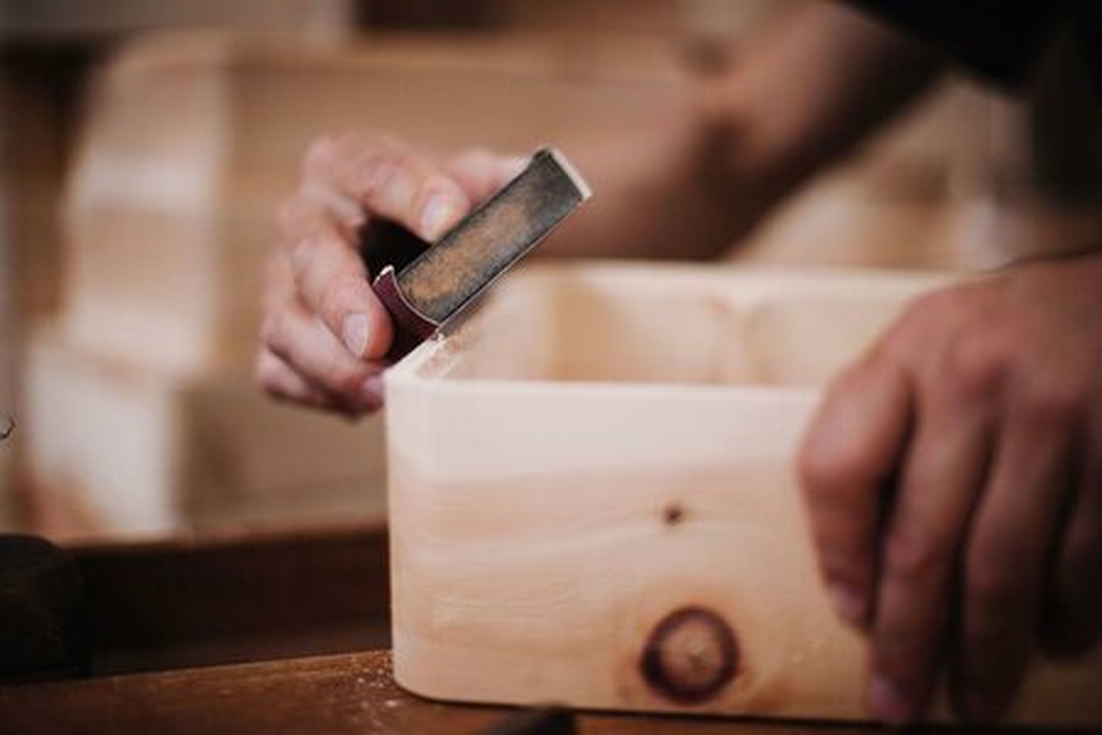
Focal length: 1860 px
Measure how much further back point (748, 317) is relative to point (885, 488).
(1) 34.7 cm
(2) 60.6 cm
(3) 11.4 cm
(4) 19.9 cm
4
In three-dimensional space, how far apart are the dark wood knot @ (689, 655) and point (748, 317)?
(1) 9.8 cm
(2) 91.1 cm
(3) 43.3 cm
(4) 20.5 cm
4
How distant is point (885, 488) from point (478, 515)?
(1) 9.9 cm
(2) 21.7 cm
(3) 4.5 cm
1
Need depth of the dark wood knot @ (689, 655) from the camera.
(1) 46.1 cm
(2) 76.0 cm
1
